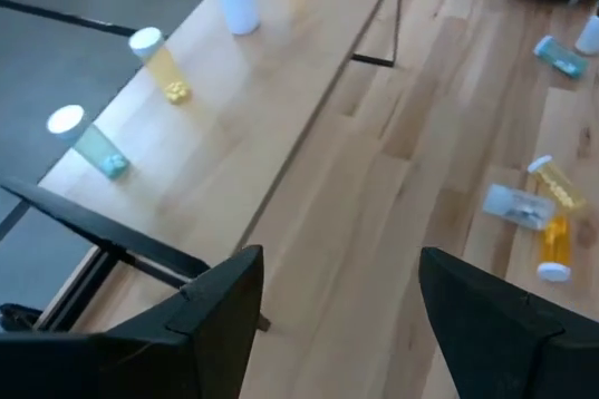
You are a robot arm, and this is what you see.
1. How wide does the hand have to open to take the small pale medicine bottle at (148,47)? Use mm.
22 mm.
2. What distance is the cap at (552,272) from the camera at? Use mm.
341 mm.
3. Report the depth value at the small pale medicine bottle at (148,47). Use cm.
28.3 cm.
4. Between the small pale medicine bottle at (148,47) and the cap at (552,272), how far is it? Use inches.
16.1 in.
